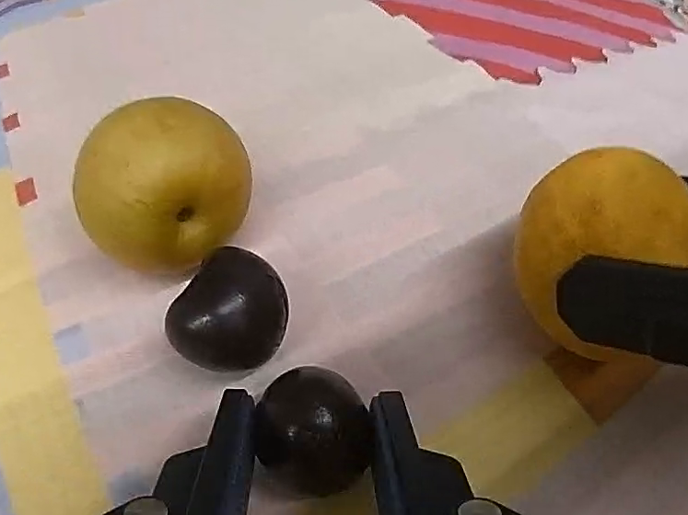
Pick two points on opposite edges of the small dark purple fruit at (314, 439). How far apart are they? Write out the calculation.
Physical size ≈ 2.7 cm
Edge pixels: (314, 367), (314, 495)
Apparent size = 495 - 367 = 128 px
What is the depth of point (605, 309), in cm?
10.0
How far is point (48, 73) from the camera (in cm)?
22.5
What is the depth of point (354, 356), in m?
0.141
